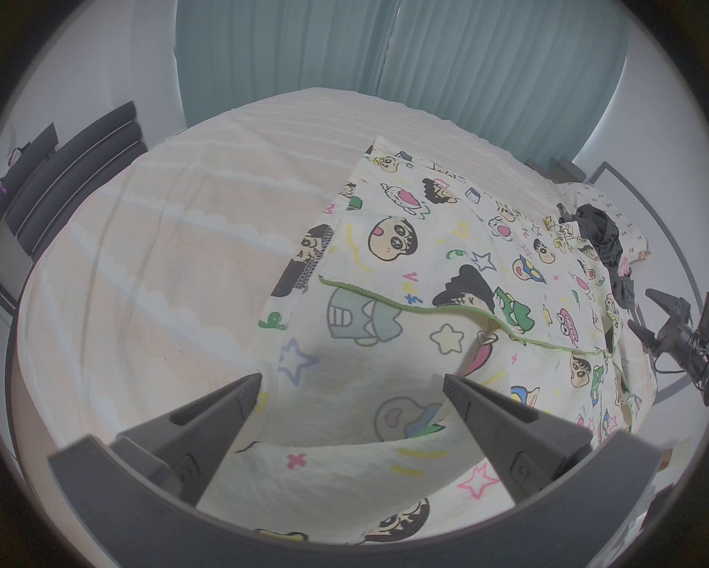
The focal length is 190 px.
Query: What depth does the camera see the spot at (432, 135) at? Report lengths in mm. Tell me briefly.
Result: 429 mm or so.
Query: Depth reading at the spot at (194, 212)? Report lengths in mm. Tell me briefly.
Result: Roughly 133 mm from the viewpoint.
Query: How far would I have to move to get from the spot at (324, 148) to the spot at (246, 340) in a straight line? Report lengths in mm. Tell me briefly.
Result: Just about 264 mm.
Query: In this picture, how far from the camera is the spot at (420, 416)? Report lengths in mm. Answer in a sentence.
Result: It's 85 mm away.
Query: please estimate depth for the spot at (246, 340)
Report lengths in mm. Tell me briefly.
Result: Maybe 91 mm.
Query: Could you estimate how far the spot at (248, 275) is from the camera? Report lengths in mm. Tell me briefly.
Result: Looks like 112 mm.
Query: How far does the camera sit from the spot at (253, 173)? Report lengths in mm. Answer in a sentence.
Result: I'd estimate 176 mm.
